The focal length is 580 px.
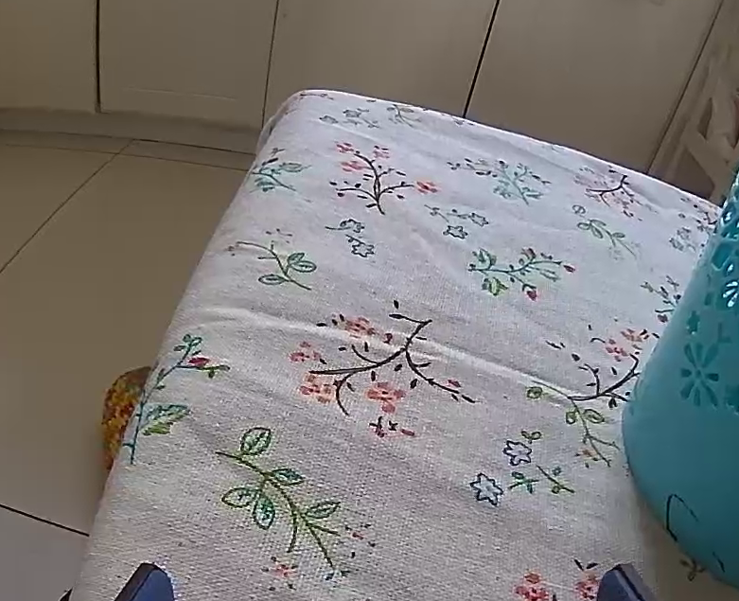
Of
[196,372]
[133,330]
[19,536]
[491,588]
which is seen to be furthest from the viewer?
[133,330]

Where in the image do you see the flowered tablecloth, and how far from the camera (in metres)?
[368, 367], 0.175 metres

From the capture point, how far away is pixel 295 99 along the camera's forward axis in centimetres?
33.3

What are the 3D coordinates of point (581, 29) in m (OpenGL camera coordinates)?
(0.355, 0.485, -0.890)

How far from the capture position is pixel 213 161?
1135 millimetres

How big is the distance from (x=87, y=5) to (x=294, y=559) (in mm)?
1190

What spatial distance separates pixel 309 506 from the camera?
13.5cm

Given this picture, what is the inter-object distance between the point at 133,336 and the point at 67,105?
693 millimetres

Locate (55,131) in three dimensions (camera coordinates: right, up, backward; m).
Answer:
(-0.697, 0.412, -1.146)

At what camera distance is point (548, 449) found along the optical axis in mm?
165

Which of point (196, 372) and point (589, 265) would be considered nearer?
point (196, 372)

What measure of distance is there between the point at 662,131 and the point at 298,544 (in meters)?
1.086

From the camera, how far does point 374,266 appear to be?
214mm

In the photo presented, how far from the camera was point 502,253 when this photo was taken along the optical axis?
9.51 inches

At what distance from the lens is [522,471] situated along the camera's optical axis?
157 millimetres

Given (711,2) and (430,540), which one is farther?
(711,2)

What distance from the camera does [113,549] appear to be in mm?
115

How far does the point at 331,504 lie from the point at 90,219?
0.949 m
